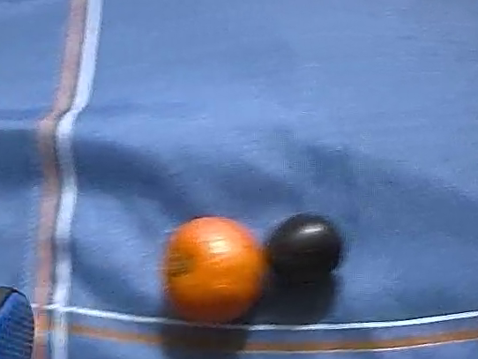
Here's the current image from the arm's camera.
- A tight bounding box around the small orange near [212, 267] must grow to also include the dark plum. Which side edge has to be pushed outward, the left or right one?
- Right
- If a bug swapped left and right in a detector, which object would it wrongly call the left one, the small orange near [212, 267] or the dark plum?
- The dark plum
